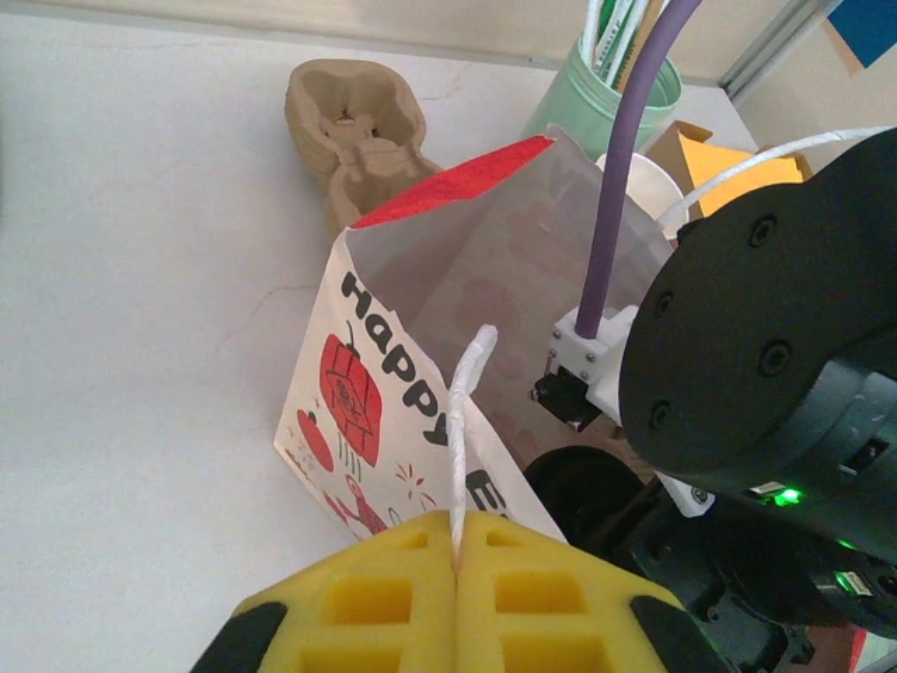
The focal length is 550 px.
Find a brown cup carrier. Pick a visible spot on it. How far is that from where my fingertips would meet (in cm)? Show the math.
Where the fingertips would meet: at (458, 540), depth ≈ 9.4 cm
Brown cup carrier: at (356, 125), depth ≈ 49.6 cm
Forward = object depth - fingertip depth = 49.6 - 9.4 = 40.2 cm
Right of the fingertips ≈ -8.5 cm
Down from the fingertips ≈ -22.4 cm
Total distance = sqrt(forward^2 + right^2 + down^2) = sqrt(40.2^2 + (-8.5)^2 + (-22.4)^2) = 46.8 cm
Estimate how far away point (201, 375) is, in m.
0.392
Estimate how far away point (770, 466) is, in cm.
8.1
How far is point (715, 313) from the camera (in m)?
0.101
